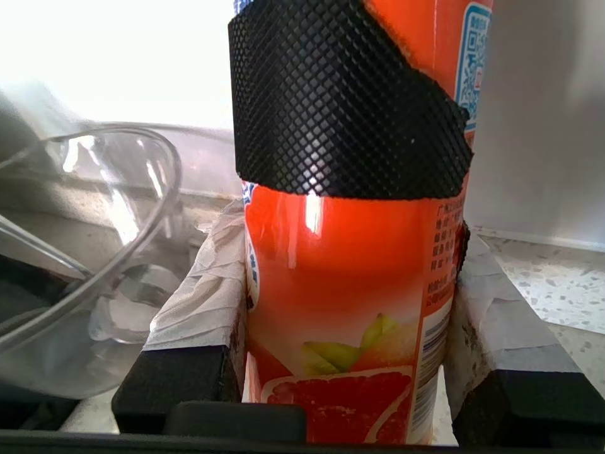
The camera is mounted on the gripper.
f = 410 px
the spot at pixel [500, 306] vs the spot at pixel [62, 370], which is further away
Answer in a sentence.
That would be the spot at pixel [62, 370].
For this image, determine the depth of the spot at pixel [16, 390]. (in centimetres) Answer in a sentence.
That's 20.3 cm.
need distance the spot at pixel [500, 306] to the spot at pixel [559, 415]
(in centimetres) Tell me briefly.
About 2.9 cm apart.
From where this photo was taken, how far away is the spot at pixel [165, 391] in centimetres? Tell me briefly.
Close to 7.4 cm.
what is distance of the spot at pixel [51, 21] to the camera
(in centimetres) Answer in a sentence.
The camera is 23.6 cm from the spot at pixel [51, 21].
